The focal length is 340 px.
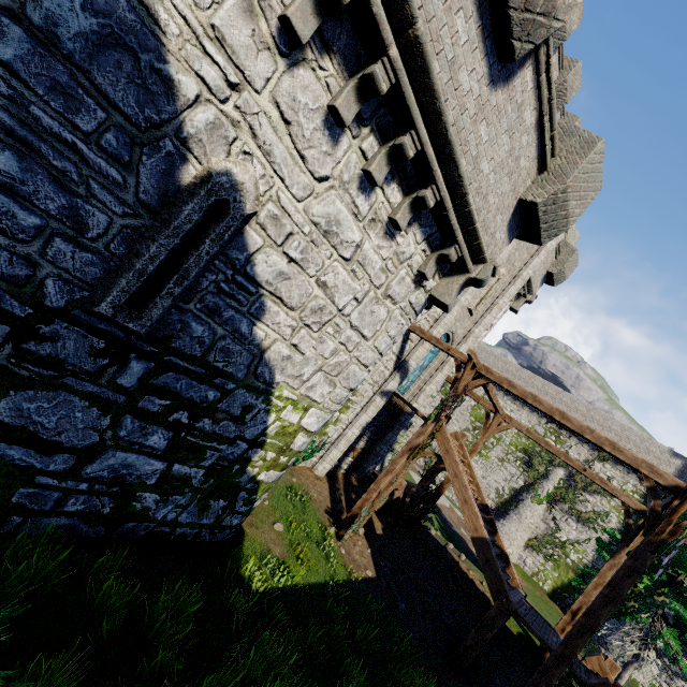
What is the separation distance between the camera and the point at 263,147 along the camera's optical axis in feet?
14.1

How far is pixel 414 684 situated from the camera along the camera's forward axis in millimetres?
7969

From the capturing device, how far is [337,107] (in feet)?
14.5

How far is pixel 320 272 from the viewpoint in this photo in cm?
570

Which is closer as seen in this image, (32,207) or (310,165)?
(32,207)

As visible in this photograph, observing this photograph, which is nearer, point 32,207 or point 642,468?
point 32,207

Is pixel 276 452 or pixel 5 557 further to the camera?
pixel 276 452

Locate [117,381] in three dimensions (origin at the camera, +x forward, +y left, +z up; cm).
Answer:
(461, 303, -51)

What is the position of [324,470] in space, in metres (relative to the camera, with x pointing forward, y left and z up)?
(15.11, 0.83, -5.60)

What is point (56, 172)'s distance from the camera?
10.9 feet

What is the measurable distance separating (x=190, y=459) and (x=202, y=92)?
5.35 m

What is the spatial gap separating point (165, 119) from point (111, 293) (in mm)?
1991

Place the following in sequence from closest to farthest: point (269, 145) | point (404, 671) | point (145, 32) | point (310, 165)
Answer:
point (145, 32)
point (269, 145)
point (310, 165)
point (404, 671)

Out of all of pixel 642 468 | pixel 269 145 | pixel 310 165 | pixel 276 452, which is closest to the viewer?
pixel 269 145

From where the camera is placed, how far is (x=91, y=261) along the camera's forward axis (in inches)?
150

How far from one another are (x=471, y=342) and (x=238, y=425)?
46.7 feet

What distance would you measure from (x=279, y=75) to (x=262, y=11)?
56cm

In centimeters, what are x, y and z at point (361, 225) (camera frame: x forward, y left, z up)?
(575, -30, 197)

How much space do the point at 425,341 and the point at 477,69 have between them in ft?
36.7

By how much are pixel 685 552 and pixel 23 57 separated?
810 inches

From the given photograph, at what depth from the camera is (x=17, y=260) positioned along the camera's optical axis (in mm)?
3463

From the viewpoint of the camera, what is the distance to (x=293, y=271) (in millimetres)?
5395

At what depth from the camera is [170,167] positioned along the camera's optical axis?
12.6 ft
